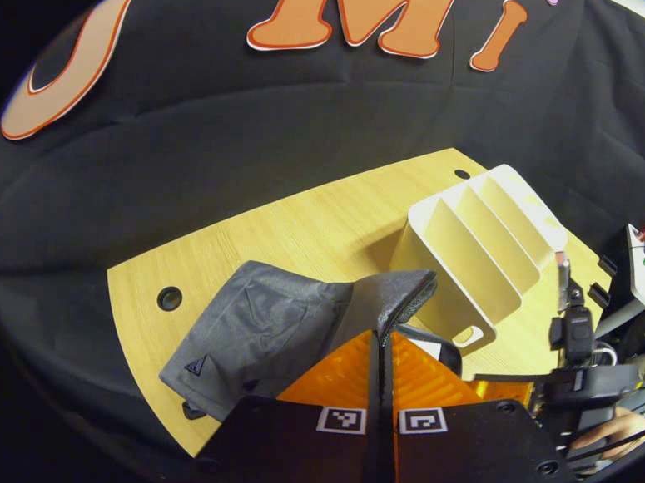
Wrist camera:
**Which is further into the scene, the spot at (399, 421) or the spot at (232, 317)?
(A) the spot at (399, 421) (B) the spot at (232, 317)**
(B)

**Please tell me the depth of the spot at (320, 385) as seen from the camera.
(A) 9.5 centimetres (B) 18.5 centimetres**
(A)

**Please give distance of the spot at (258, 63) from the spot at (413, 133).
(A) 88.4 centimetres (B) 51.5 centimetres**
(B)

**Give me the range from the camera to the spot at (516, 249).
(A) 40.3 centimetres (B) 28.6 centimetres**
(A)

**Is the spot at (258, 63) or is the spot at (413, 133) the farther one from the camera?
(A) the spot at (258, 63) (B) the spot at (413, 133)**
(B)

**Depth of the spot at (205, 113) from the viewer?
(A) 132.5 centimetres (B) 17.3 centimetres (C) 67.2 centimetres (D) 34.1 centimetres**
(D)

